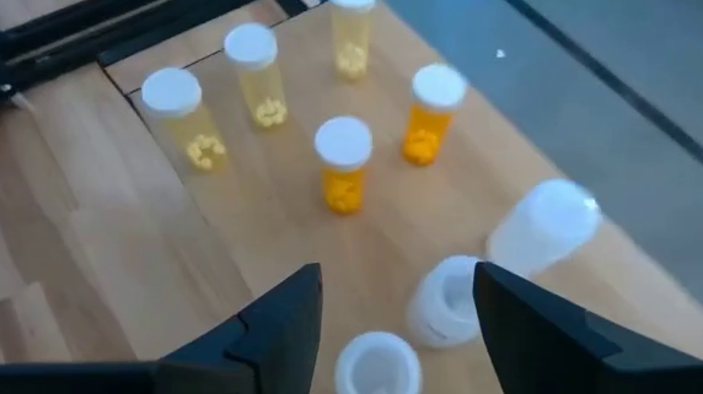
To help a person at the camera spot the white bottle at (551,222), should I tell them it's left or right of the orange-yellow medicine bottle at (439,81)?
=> Right.
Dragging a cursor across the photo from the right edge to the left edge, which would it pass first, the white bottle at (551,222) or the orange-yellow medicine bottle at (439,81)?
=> The white bottle.
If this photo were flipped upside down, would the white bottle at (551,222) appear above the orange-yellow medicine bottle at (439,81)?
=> Yes.
